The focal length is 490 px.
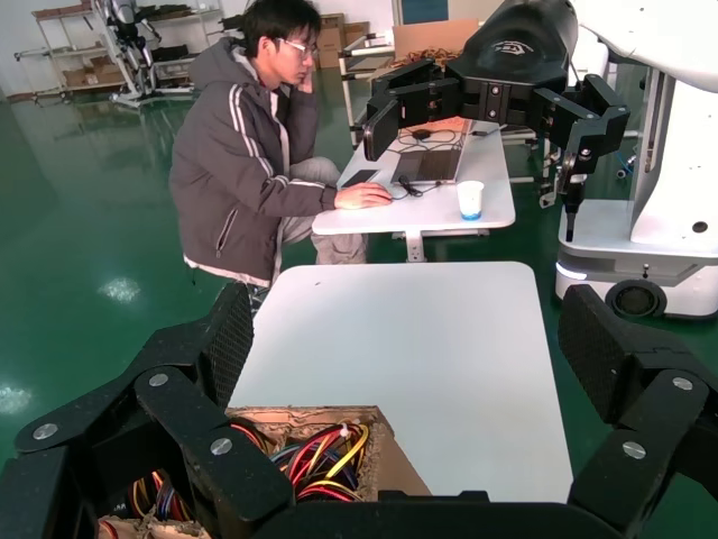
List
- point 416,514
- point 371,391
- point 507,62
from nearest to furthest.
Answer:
point 416,514 → point 507,62 → point 371,391

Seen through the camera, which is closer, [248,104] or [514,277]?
[514,277]

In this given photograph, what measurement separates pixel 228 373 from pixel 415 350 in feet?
2.19

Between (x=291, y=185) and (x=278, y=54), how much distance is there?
1.089 feet

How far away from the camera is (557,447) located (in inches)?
25.12

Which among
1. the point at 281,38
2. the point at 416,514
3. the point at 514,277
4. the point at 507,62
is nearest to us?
the point at 416,514

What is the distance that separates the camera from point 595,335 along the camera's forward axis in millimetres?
133

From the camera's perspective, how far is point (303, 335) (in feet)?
2.65

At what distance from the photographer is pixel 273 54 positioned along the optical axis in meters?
1.26

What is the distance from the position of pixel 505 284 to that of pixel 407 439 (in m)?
0.42

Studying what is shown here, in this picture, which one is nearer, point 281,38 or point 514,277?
point 514,277

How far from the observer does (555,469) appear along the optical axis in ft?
2.00

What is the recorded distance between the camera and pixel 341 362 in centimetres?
76.3

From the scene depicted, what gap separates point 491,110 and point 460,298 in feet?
2.01

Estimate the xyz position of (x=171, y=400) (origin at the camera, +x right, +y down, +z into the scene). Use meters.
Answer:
(-0.038, 0.027, 0.101)

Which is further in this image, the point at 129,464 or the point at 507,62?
the point at 507,62

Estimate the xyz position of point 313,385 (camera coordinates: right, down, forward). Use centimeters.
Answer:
(-6.6, 17.1, 72.2)

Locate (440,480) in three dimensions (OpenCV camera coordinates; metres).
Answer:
(0.102, 0.262, 0.600)

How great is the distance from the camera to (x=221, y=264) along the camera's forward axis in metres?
1.46

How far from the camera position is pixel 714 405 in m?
0.10

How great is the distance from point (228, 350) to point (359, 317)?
0.72 metres

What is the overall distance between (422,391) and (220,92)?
927 millimetres

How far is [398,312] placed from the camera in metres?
0.86
